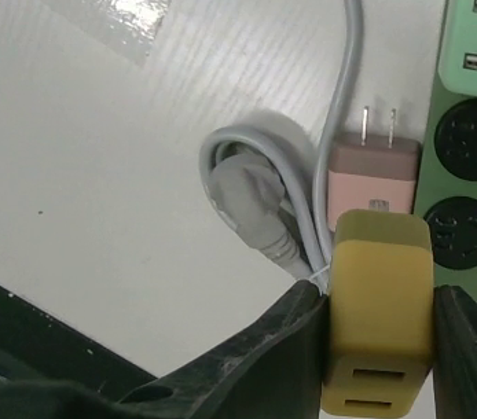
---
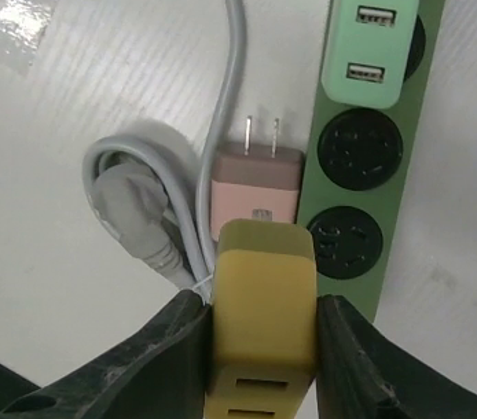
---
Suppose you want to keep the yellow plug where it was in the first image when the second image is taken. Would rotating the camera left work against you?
no
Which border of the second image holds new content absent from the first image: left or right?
right
